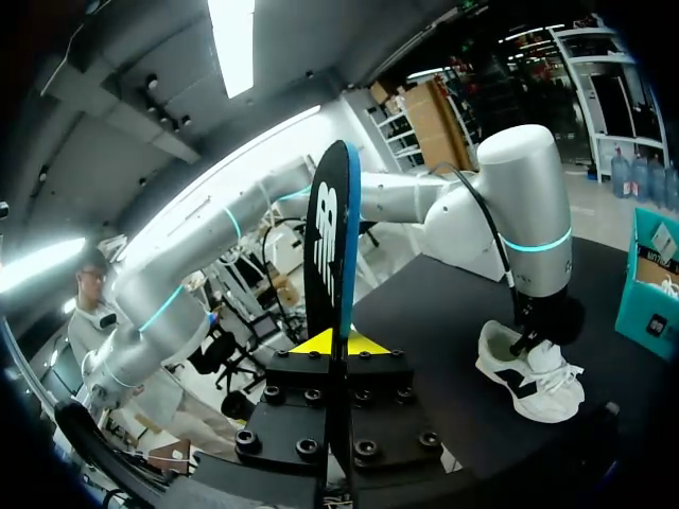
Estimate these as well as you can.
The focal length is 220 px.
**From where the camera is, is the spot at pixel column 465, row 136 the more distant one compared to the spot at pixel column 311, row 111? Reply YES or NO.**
NO

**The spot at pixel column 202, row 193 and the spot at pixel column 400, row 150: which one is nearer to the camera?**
spot at pixel column 202, row 193

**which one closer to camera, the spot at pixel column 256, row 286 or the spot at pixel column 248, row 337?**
spot at pixel column 248, row 337

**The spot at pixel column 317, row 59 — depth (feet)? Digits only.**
11.0

